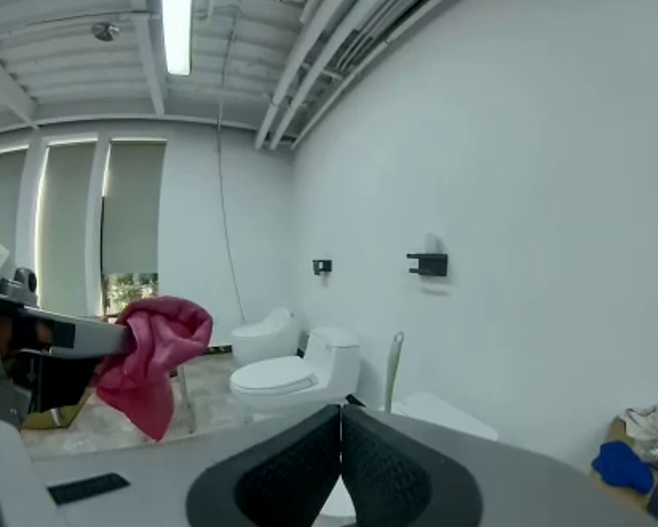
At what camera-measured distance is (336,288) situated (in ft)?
6.204

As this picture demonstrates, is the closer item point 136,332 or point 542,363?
point 136,332

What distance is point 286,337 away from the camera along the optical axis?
2.148 metres

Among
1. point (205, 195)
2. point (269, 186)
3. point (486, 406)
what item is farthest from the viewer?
point (269, 186)

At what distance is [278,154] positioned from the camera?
3.000 m

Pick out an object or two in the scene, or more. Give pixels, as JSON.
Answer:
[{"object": "toilet brush", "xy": [393, 361]}]

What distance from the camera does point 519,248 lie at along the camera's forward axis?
2.252ft

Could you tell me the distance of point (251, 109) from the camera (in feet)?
8.461

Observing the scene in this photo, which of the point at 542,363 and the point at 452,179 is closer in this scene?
the point at 542,363

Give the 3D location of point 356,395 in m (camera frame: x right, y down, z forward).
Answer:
(0.192, 0.936, 1.548)

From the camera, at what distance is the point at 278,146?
118.30 inches

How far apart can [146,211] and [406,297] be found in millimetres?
2805

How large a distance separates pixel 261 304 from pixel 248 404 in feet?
5.814

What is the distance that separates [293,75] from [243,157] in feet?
4.650

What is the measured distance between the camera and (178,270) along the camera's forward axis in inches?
97.68

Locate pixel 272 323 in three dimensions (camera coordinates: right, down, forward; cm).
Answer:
(-55.9, 57.6, 228.2)

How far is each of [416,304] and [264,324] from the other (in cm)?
160.2

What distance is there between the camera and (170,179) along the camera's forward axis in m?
2.485
